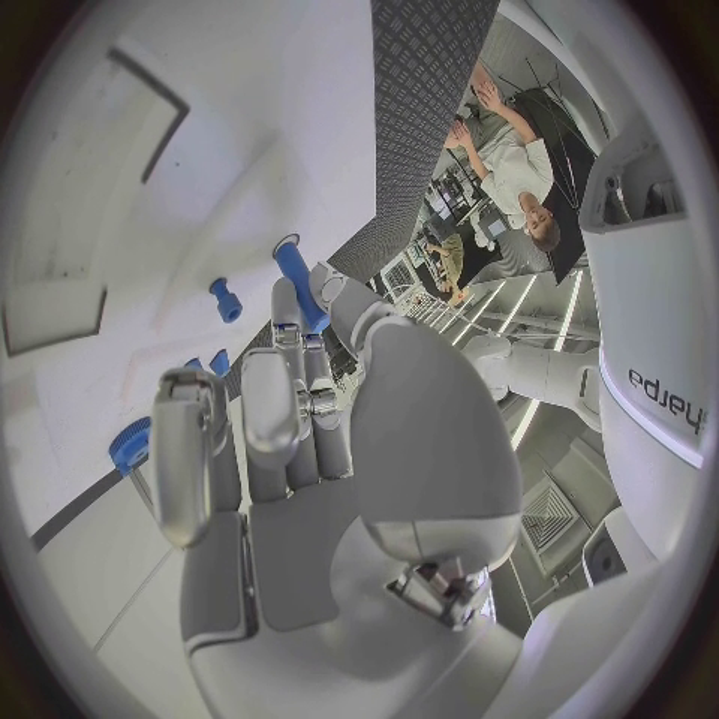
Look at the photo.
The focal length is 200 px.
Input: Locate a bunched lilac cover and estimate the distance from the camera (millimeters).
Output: The camera can't see the bunched lilac cover from here.
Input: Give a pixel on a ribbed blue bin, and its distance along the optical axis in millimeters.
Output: I don't see the ribbed blue bin anywhere in the frame.
